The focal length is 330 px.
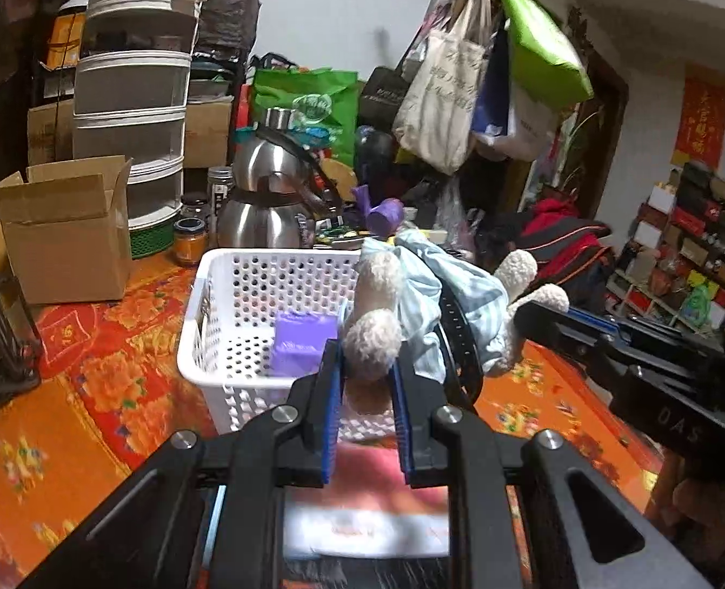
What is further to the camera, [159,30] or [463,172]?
[463,172]

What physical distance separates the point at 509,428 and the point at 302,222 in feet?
1.37

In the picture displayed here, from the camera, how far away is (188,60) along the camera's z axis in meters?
0.44

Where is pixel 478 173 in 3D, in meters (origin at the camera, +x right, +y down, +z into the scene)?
(0.405, -0.416, 1.054)

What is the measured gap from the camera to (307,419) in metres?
0.08

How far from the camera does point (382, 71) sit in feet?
4.06

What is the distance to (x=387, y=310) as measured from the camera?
116mm

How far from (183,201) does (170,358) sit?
32.0 centimetres

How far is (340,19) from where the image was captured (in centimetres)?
108.9

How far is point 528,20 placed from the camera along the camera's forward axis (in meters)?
0.54

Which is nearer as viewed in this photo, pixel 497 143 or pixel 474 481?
pixel 474 481

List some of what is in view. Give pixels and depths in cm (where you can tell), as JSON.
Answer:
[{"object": "red patterned table", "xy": [76, 408]}, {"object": "cardboard box", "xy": [66, 230]}, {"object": "tissue pack", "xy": [373, 516], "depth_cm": 21.9}, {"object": "white perforated basket", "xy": [244, 311], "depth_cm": 41.5}, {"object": "purple block", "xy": [300, 344], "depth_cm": 30.0}, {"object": "plush toy", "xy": [427, 294], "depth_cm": 13.6}]

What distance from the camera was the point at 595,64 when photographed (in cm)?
162.5

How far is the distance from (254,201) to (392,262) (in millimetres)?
405

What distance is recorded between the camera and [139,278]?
0.48 m

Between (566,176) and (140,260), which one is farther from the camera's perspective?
(566,176)

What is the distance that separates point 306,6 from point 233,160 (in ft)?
3.80

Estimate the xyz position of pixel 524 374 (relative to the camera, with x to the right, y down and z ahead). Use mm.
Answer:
(246, 127, 458)
